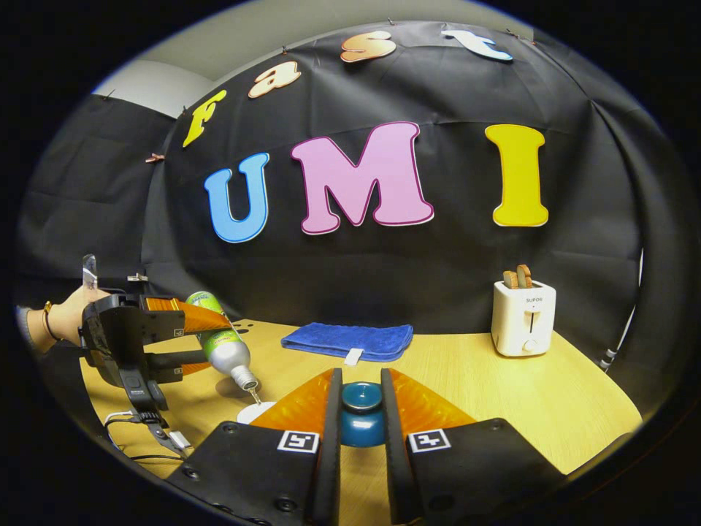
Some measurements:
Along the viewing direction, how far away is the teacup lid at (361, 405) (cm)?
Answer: 9.4 cm
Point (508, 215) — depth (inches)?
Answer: 18.5 in
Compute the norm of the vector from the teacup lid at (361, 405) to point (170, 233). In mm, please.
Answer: 1362 mm
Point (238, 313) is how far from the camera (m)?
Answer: 0.926 m
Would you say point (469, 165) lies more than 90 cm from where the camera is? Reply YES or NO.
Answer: NO
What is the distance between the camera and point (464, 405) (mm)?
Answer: 272 mm
